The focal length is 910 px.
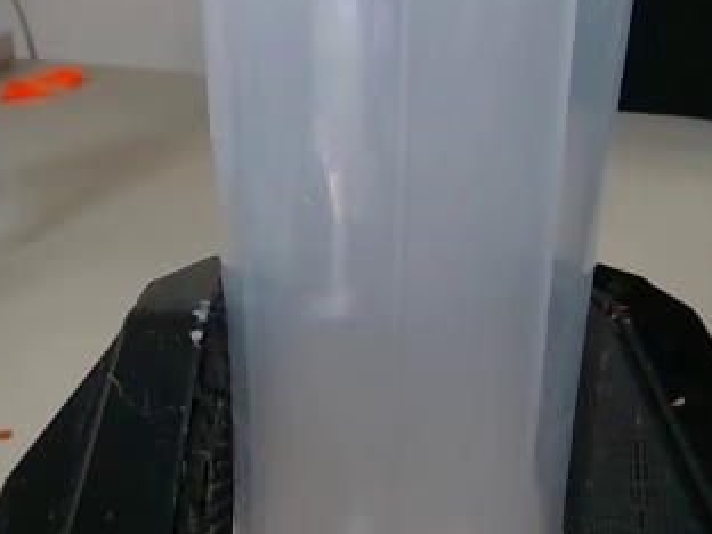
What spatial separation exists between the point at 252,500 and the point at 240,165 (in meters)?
0.034

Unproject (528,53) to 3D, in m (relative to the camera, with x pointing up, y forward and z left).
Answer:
(0.017, 0.069, -0.013)

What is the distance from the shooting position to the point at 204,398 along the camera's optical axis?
74mm

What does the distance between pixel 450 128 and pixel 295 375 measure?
26 mm

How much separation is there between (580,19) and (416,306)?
0.026 meters

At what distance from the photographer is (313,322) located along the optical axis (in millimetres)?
77

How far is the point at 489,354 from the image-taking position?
78 mm

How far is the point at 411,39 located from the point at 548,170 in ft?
0.051

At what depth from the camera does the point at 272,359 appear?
0.081 meters

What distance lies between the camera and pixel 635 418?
7.3 cm

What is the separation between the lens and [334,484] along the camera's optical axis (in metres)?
0.083

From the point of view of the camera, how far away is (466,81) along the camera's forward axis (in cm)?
6.9

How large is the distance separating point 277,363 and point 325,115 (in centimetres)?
2.3

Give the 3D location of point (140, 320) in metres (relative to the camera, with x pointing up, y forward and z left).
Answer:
(-0.005, 0.079, 0.019)

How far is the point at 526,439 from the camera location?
83mm

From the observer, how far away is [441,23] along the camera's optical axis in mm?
68

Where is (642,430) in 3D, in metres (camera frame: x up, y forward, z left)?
(-0.013, 0.072, -0.022)
